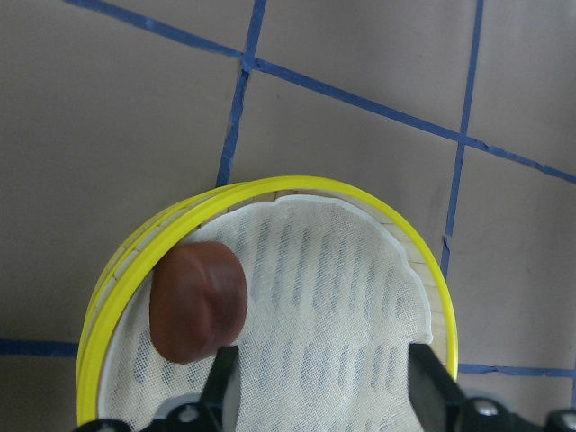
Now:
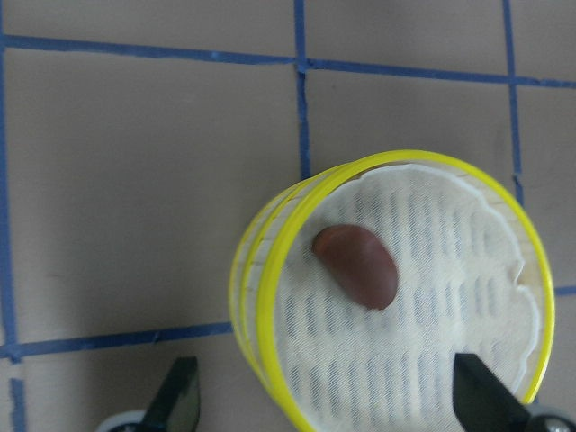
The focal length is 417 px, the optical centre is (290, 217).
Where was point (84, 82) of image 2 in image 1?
out of view
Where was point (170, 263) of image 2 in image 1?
out of view
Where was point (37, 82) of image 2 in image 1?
out of view
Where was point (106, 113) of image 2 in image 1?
out of view
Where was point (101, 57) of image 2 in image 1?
out of view
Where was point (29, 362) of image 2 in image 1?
out of view
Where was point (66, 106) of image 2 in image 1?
out of view
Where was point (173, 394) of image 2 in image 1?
on the gripper
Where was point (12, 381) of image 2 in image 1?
out of view
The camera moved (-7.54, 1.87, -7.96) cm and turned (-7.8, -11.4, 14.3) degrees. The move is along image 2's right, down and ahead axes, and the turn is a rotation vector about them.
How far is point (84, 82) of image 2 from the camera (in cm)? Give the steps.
Same point in image 1: out of view, so can't triangulate
Depth ~ 35.2 cm
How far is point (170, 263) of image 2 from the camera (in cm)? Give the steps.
Same point in image 1: out of view, so can't triangulate
Depth ~ 37.5 cm
